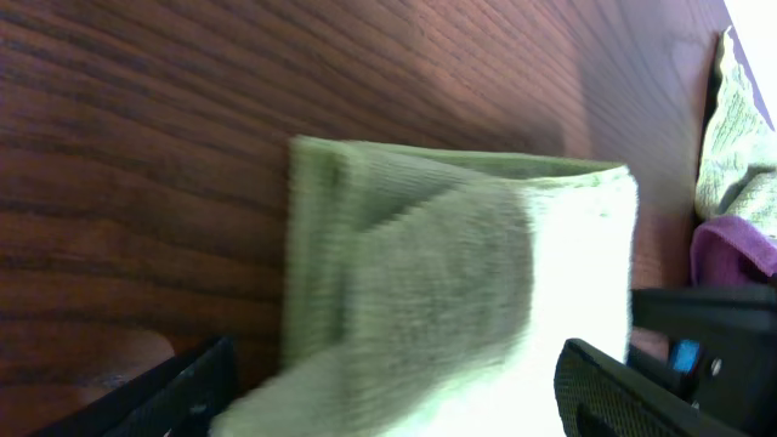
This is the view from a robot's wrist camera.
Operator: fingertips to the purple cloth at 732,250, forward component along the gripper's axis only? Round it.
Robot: ~9 inches
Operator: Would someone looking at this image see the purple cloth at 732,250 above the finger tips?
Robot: yes
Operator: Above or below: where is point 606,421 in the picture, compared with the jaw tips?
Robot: below
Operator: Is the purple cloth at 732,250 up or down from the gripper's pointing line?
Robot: down
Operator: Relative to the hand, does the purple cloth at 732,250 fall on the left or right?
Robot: right
